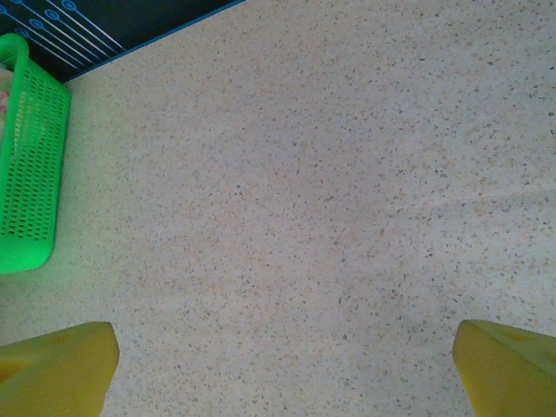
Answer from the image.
Estimate depth: the point at <512, 208>.
Answer: approximately 26.4 cm
For the log: distance between the point at <133, 354> and the point at <512, 208>?
Answer: approximately 41.6 cm
Next, the distance between the point at <277, 120> and the point at <450, 214>.
Answer: approximately 20.2 cm
Of the point at <450, 214> and the point at <155, 281>, which has the smaller depth?
Answer: the point at <450, 214>
How far does the point at <172, 228> sit from the point at <235, 354>?
Answer: approximately 16.6 cm
Is the point at <277, 120> less than 80 cm out from the lens? (Y/N)
Answer: Y
Which has the lower depth value, the point at <235, 354> or the point at <172, 228>?
Answer: the point at <235, 354>
How much distance separates the camera from the point at <133, 354>?
Answer: approximately 39.8 cm
